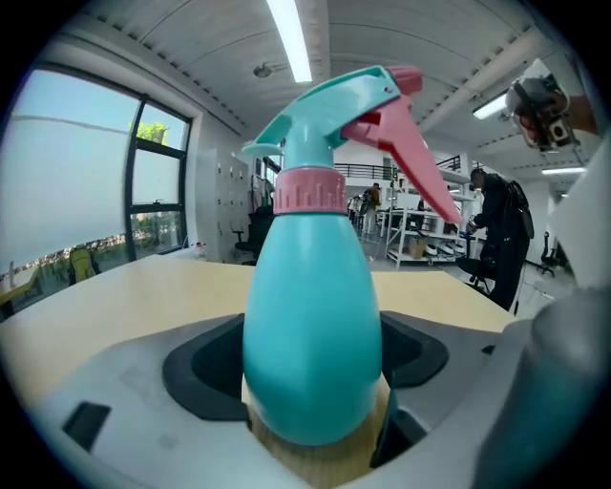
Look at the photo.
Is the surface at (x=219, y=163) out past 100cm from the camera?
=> yep
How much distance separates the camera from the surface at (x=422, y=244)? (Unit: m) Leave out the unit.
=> 2.200
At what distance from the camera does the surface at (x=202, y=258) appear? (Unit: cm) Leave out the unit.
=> 189.6
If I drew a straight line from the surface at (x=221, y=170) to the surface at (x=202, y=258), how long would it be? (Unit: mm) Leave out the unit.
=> 1353
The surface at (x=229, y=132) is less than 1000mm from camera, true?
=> nope
